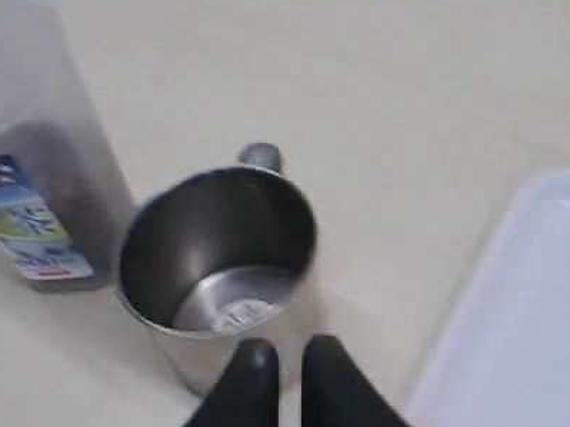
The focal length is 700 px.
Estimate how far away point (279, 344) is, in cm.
29.4
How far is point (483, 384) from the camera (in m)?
0.323
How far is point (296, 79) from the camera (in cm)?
46.0
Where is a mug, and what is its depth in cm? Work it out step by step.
Pixel: (217, 250)
Edges: (176, 185), (292, 382)
Span in the image = √((292 - 176)² + (382 - 185)²) = 229 px
Actual span ≈ 10.5 cm
Distance = focal length · actual span / span in the image = 700 · 10.5 / 229 = 32.1 cm
